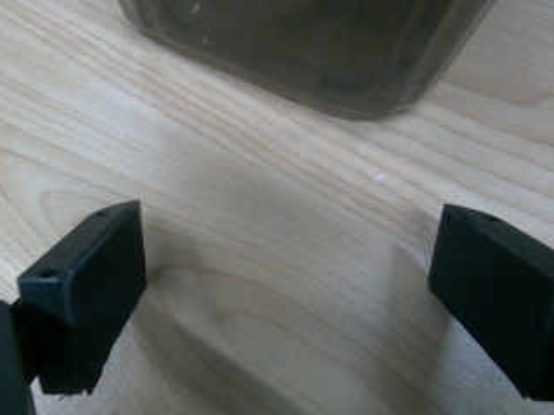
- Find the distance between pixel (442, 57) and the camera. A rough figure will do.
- around 11cm
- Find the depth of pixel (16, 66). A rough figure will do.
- around 13cm
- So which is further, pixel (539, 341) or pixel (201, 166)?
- pixel (201, 166)
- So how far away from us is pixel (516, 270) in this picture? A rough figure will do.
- around 7cm
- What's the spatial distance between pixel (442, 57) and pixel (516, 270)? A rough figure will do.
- around 7cm
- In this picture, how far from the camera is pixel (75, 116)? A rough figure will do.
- around 12cm
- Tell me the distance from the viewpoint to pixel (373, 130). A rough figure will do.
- around 13cm
